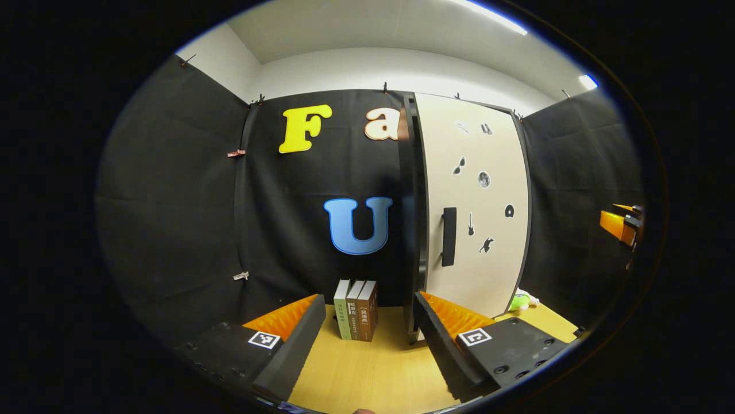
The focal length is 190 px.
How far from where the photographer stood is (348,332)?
562mm

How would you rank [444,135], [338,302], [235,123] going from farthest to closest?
1. [235,123]
2. [338,302]
3. [444,135]

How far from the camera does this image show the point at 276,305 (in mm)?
836

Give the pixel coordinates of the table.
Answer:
(373, 368)

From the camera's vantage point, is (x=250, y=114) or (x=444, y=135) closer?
(x=444, y=135)

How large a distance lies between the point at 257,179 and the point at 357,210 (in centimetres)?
54.8

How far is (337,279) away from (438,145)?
0.856m

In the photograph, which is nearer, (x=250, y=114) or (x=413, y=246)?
(x=413, y=246)

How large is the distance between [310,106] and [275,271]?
3.500 feet

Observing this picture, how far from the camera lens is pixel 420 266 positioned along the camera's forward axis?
17.33 inches

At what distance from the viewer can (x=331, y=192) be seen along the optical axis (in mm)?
892

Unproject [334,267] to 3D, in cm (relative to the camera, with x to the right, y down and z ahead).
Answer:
(-17.0, 34.8, 90.4)

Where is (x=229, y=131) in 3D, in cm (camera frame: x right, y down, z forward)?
(-72.4, -46.1, 68.6)

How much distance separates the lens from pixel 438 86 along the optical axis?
89.2cm

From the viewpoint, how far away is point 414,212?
0.462 m

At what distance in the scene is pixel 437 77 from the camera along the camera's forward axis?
89.1cm

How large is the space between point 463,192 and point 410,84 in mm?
986

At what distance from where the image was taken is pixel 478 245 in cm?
42.3
